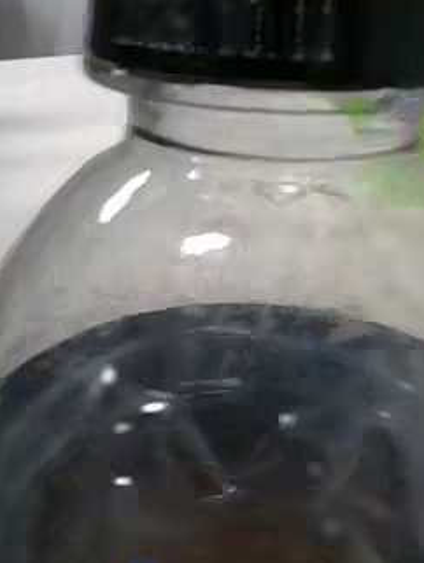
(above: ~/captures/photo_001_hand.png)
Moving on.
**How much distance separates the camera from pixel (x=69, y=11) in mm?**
1692 millimetres

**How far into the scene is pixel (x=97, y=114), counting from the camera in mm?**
713 millimetres

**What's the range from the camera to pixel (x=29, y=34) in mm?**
2016 millimetres

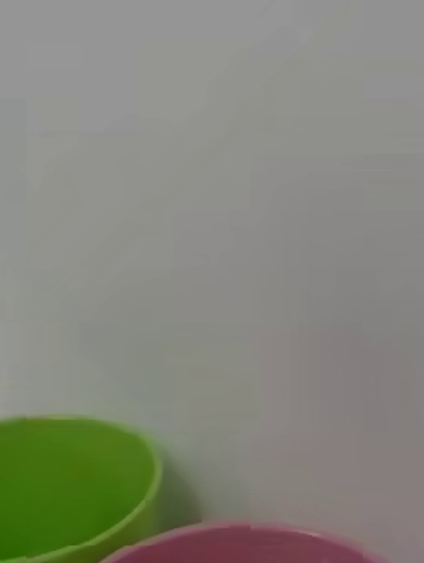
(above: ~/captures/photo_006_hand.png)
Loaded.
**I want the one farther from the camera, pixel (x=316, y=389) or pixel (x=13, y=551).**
pixel (x=13, y=551)

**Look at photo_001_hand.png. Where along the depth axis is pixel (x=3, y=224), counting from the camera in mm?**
448 millimetres

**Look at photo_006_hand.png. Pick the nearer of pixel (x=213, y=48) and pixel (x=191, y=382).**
pixel (x=213, y=48)

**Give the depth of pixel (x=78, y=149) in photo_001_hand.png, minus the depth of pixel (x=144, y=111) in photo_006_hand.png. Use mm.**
200 millimetres

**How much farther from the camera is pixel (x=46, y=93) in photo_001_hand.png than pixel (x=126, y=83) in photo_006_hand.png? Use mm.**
385 millimetres

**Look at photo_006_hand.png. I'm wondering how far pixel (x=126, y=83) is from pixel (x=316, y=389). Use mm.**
206 millimetres

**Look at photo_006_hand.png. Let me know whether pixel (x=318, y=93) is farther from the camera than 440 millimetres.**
no

